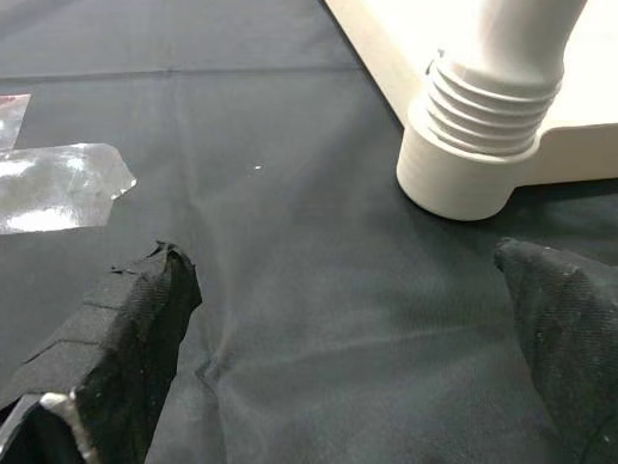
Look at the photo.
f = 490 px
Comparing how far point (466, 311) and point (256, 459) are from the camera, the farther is point (466, 311).
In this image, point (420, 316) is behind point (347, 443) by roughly 0.030 m.
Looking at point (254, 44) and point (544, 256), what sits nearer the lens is point (544, 256).
